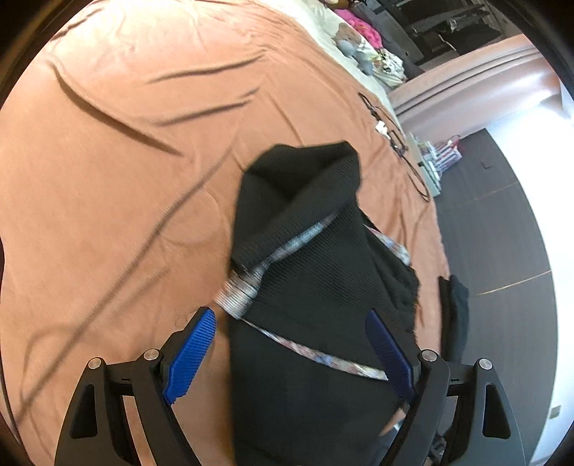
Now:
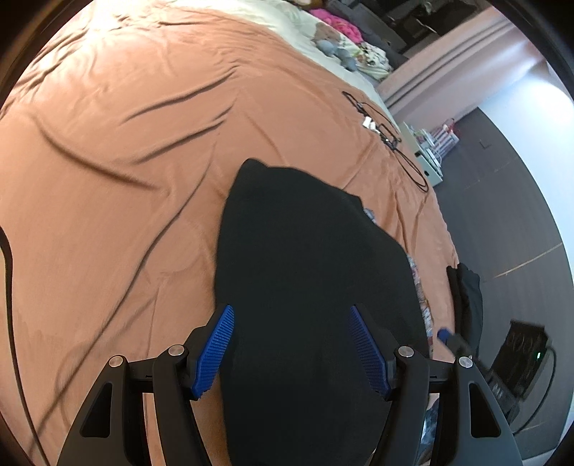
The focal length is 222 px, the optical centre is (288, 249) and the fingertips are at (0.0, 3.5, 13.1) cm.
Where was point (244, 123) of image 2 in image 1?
[270, 106]
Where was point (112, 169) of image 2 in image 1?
[134, 127]
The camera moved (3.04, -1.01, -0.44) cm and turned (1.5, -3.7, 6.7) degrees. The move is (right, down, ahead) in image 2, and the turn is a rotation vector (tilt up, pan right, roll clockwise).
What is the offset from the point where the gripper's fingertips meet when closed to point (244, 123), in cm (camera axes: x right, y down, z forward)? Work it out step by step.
In image 1: (270, 106)
Lens distortion: noticeable, but triangulation still works here
Without the rotation = (270, 106) rotated by (-1.5, 3.7, -6.7) degrees = (269, 117)
Parallax in x = 269 − 244 = 25 px
Pixels from centre = 269 − 288 = -19 px
Depth = (focal length × move right − pixels from centre × move ahead) ÷ parallax = (222 × 3.04 − (-19) × (-0.44)) ÷ 25 = (674.88 − 8.36) ÷ 25 = 666.52 ÷ 25 = 26.7 cm
Right of the camera ≈ -6.0 cm
Down from the camera ≈ -17.4 cm
Offset = (right, down, depth) − fingertips = (-6.0, -17.4, 26.7) − (0.0, 3.5, 13.1) = (-6.0, -20.9, 13.6) cm
Between the fingers? no
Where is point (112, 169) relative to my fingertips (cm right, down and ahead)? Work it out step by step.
In image 1: (134, 127)
Lens distortion: too large to triangulate
Estimated depth ≈ 14.5 cm
Right of the camera ≈ -15.9 cm
Down from the camera ≈ -7.2 cm
Offset = (right, down, depth) − fingertips = (-15.9, -7.2, 14.5) − (0.0, 3.5, 13.1) = (-15.9, -10.7, 1.4) cm
Between the fingers? no
